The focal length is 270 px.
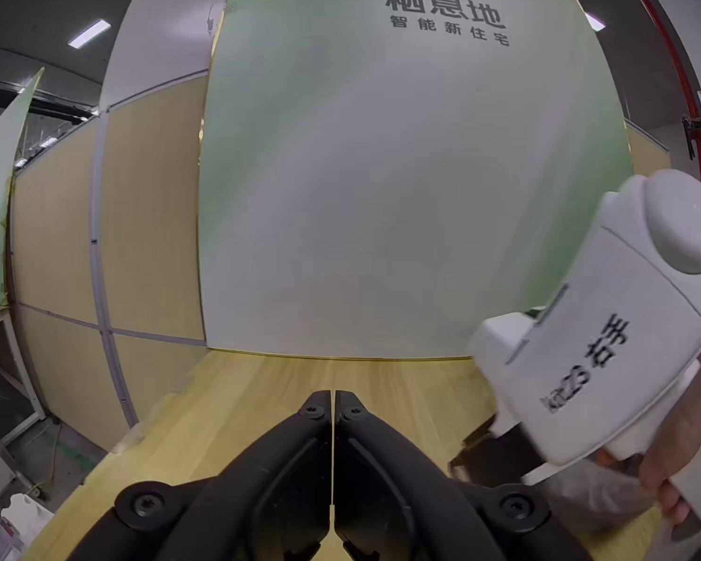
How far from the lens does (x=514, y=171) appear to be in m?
0.463

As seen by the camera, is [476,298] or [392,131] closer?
[392,131]

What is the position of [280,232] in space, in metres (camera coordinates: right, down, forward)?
(-0.135, -0.094, 0.498)

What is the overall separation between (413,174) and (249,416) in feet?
1.657

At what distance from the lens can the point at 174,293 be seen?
53.0 cm

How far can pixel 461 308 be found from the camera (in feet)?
1.691

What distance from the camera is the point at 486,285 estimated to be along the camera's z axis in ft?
1.660

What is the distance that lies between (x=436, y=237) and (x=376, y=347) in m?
0.248

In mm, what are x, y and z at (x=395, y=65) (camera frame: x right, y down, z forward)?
(102, -444, 434)

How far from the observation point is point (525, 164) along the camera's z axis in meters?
0.459

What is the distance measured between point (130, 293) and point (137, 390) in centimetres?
32.2

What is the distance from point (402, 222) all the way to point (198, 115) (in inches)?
19.92

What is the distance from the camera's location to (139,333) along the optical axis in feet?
1.829

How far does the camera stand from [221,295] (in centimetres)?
52.3

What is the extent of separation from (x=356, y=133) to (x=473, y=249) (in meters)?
0.320

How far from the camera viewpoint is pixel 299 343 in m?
0.536

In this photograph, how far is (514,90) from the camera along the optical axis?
0.429 m

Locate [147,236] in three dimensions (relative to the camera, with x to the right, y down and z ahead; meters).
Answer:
(-0.482, -0.104, 0.509)

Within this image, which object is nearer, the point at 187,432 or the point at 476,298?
the point at 187,432

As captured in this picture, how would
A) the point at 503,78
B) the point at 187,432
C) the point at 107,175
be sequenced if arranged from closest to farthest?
the point at 187,432, the point at 503,78, the point at 107,175

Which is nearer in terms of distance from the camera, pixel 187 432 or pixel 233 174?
pixel 187 432

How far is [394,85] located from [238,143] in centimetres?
34.1

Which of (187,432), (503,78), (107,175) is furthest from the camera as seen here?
(107,175)
